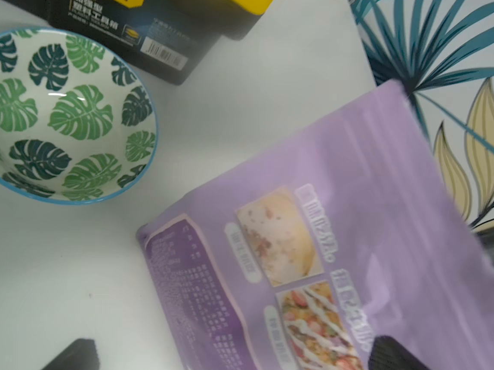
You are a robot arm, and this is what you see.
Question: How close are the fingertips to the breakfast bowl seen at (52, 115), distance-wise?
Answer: 23 centimeters.

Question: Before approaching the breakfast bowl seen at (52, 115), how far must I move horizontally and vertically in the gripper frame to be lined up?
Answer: Left by 15 centimeters / up by 3 centimeters.

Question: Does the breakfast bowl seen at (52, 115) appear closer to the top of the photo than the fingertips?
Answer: Yes.

